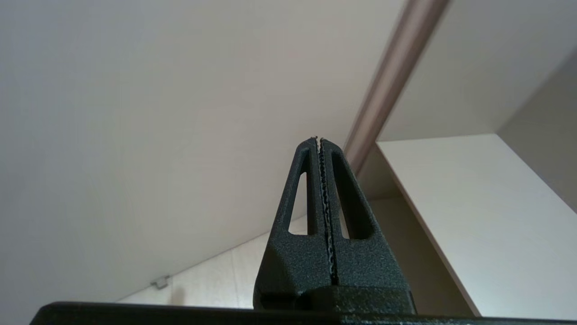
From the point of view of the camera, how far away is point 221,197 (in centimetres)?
67.6

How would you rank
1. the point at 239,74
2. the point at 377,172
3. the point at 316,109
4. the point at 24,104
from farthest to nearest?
the point at 377,172 > the point at 316,109 > the point at 239,74 > the point at 24,104

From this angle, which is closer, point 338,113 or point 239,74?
point 239,74

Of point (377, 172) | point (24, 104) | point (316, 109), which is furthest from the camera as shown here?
point (377, 172)

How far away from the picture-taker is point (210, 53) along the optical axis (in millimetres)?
414

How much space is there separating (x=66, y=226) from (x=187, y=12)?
0.43 m

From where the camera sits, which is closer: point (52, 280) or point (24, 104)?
point (24, 104)

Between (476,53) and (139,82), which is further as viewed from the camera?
(476,53)

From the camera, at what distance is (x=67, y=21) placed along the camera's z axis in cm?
31.1

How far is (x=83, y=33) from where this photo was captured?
0.33 m

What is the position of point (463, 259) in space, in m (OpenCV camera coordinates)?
(0.385, 0.213, 0.638)

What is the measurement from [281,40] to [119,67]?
23.3 centimetres

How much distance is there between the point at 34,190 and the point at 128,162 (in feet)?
0.44

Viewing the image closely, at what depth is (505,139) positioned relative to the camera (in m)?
0.90

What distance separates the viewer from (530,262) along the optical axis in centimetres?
66.2

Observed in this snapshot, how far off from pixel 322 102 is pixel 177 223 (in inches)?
16.77

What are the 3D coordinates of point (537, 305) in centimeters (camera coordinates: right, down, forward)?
(53.0, 30.4, 61.5)

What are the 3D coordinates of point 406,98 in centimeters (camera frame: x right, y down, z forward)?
(26.7, -15.0, 66.3)

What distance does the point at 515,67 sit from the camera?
0.66 m

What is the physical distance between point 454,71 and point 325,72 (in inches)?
12.18

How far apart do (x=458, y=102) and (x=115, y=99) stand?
2.446ft

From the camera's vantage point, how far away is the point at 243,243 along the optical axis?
3.074 ft

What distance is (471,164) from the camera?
83.2cm
